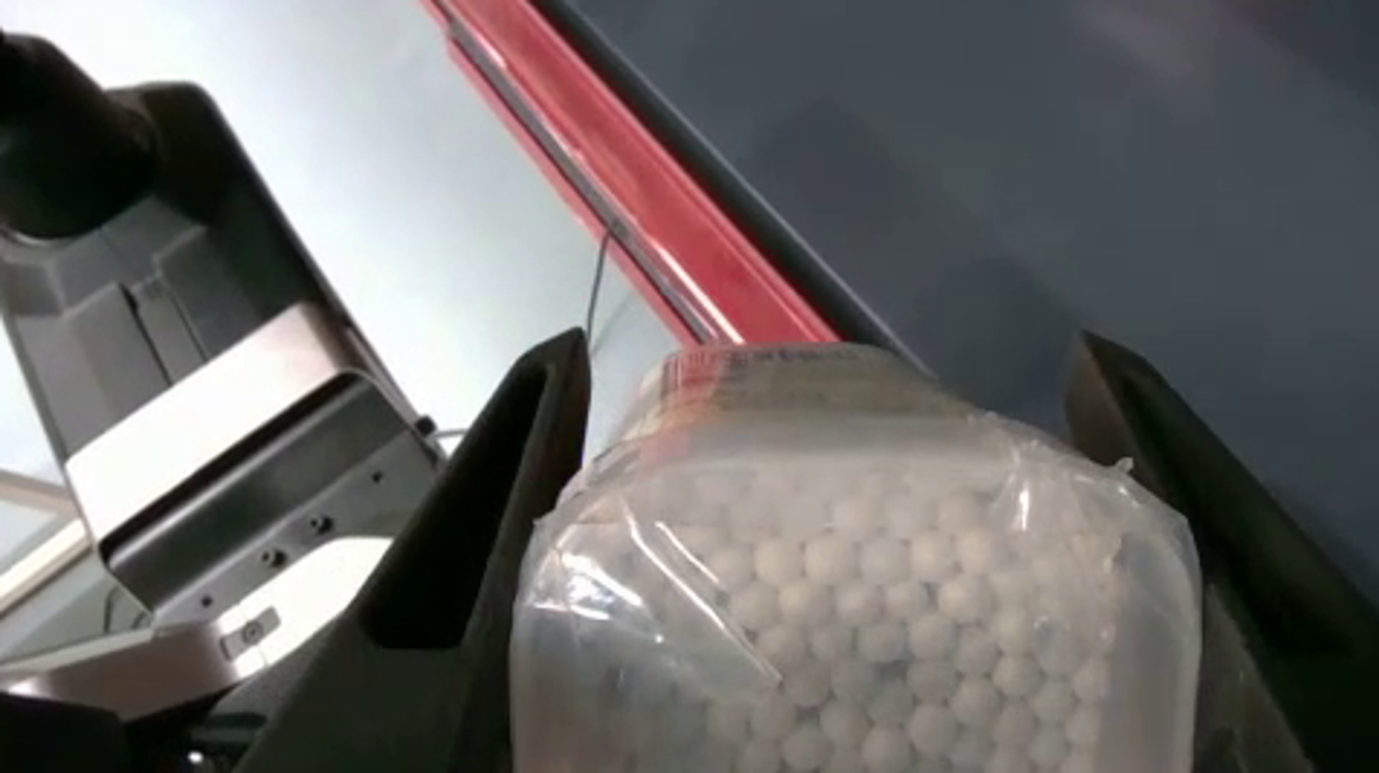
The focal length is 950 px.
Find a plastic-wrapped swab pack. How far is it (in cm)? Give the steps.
Location: (853, 664)
Endpoints: (517, 621), (1197, 621)
Apparent size = 1197 - 517 = 680 px
Physical size ~ 6.0 cm
Distance = focal length * physical size / apparent size = 950 * 6.0 / 680 = 8.4 cm
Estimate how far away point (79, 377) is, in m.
0.474
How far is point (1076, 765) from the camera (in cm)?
8.3
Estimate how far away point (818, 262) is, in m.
0.271
